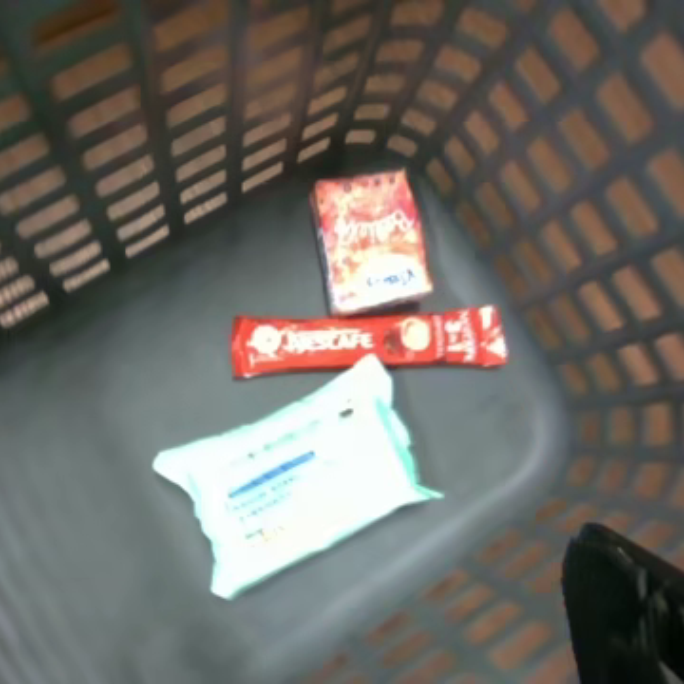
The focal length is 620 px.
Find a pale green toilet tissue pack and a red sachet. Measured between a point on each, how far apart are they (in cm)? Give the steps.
Pale green toilet tissue pack: at (303, 475), depth ≈ 31.6 cm
Red sachet: at (455, 339), depth ≈ 34.8 cm
Gap across the image ≈ 11.2 cm
Depth gap = 34.8 - 31.6 = 3.2 cm
Total distance = sqrt(gap across the image^2 + depth gap^2) = sqrt(11.2^2 + 3.2^2) = 11.6 cm
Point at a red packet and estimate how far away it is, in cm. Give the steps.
Location: (365, 209)
Opposite edges: (360, 177), (383, 307)
Apparent size = sqrt((383 - 360)^2 + (307 - 177)^2) = 132 px
Physical size ≈ 7.4 cm
Distance from the camera = focal length * physical size / apparent size = 620 * 7.4 / 132 = 34.8 cm
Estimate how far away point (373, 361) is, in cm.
33.7
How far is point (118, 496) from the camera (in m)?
0.33
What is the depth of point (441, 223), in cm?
35.7
